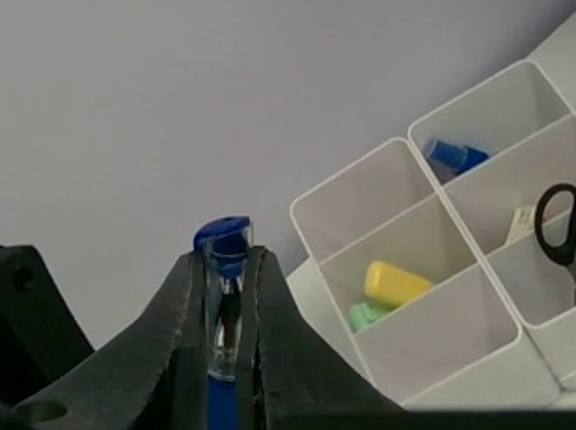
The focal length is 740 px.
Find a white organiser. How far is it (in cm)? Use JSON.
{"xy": [504, 358], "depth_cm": 41.8}
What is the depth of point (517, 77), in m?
0.488
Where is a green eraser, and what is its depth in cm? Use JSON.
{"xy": [368, 311], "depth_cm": 46.8}
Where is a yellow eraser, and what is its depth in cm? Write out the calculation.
Pixel: (392, 283)
Endpoints: (366, 275), (418, 297)
Span in the image = sqrt((418 - 366)^2 + (297 - 275)^2) = 56 px
True span ≈ 3.7 cm
Distance = focal length * true span / span in the image = 740 * 3.7 / 56 = 48.9 cm
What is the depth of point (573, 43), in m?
0.680
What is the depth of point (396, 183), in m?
0.519
